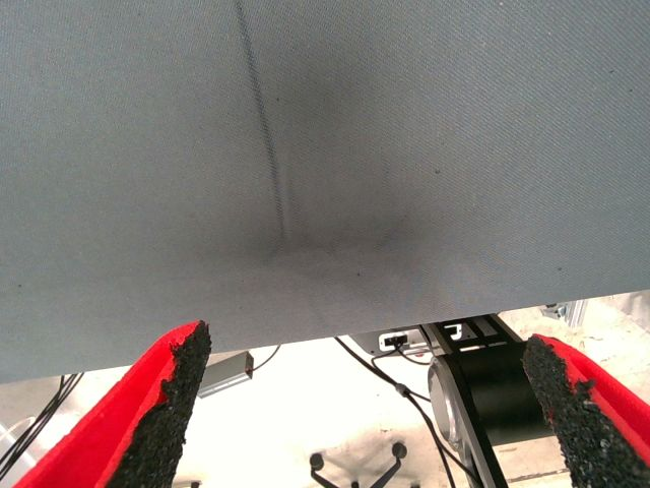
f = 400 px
Prompt: What's the depth of the spot at pixel (593, 28) in this frame? (Unit: m) Answer in JSON.
Response: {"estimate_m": 0.150}

Prompt: What distance is there between the spot at pixel (98, 130) and the spot at pixel (448, 423)? (Unit: m) Answer in JSON.
Response: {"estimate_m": 0.503}

Prompt: Distance between the spot at pixel (216, 110) and the spot at pixel (66, 270) please
(Unit: m) Answer in JSON.
Response: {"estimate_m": 0.106}

Prompt: In this image, which is closer: the spot at pixel (56, 282) or the spot at pixel (216, 110)? Answer in JSON.
Response: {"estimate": "spot at pixel (216, 110)"}

Prompt: Are the camera and the spot at pixel (36, 16) separated by more than 0.1 meters? Answer in JSON.
Response: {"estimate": true}

Prompt: What distance is the spot at pixel (448, 423) from the camera at? (Unit: m) Answer in JSON.
Response: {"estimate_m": 0.502}

Prompt: How far off is the spot at pixel (98, 130) from whoever took this picture? (Unit: m) Answer in JSON.
Response: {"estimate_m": 0.151}

